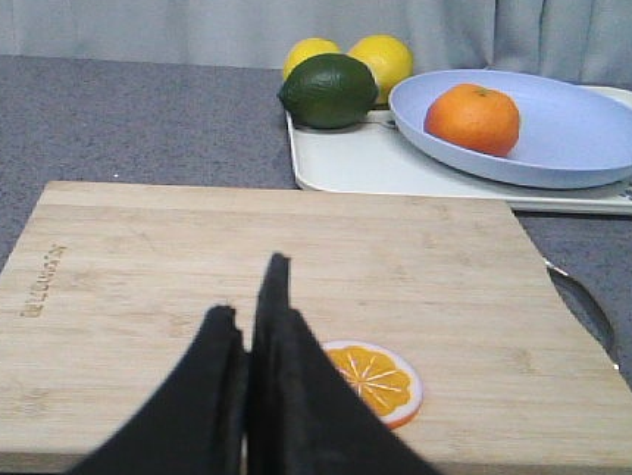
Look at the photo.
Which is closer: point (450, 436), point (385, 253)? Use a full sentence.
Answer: Looking at point (450, 436) and point (385, 253), the camera sits closer to point (450, 436).
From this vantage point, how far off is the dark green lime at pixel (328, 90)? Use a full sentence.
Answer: The z-distance from the camera to the dark green lime at pixel (328, 90) is 619 millimeters.
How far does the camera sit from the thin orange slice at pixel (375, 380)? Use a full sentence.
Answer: The camera depth at the thin orange slice at pixel (375, 380) is 354 millimeters.
